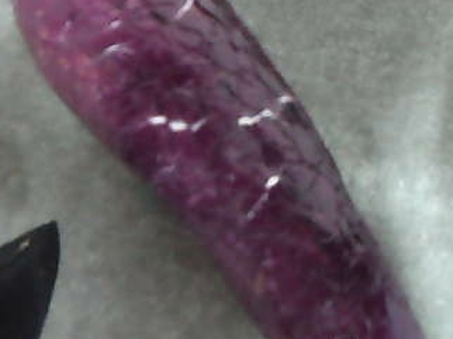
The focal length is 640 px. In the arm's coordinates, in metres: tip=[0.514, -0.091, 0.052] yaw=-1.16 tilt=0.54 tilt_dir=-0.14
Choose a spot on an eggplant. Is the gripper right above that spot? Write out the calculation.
Eggplant: at (218, 166)
Spot straight below the gripper: (269, 240)
Gap right in the picture ≈ -0.013 m
Gap up in the picture ≈ 0.015 m
Picture right, in the arm's axes = (cos(yaw), sin(yaw)) = (cos(-1.16), sin(-1.16)) = (0.399, -0.917)
Picture up, in the arm's axes = (-sin(yaw), cos(yaw)) = (0.917, 0.399)
Move = gap right × picture right + gap up × picture up = -0.013 × (0.399, -0.917) + 0.015 × (0.917, 0.399) = (0.009, 0.018) m
New position = tip + move = (0.514, -0.091) + (0.009, 0.018) = (0.523, -0.073) m
Distance to move = √(0.009² + 0.018²) = 0.02012 m
Lined up (within 0.02 m)? 0.02012 ≥ 0.02, so no
